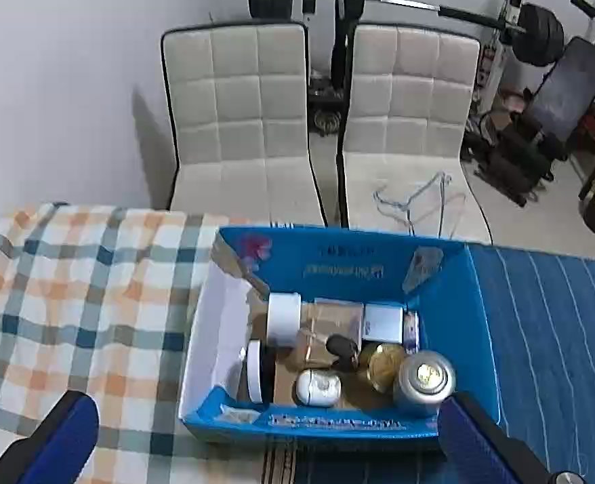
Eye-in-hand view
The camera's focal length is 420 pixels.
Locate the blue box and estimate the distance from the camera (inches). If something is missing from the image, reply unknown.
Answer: (480,314), 18 in
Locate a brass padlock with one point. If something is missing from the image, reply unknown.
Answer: unknown
